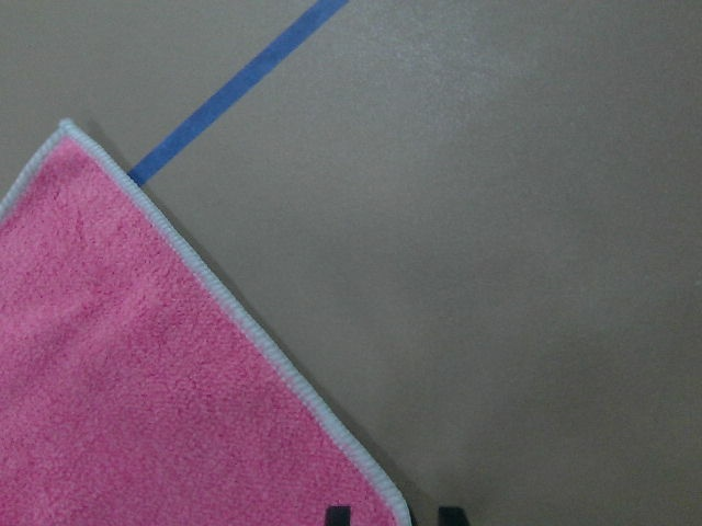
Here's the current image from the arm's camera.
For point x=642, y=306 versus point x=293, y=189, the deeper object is point x=293, y=189.
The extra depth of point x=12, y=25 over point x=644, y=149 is 9.9 centimetres.
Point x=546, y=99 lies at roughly 17.4 centimetres from the camera.
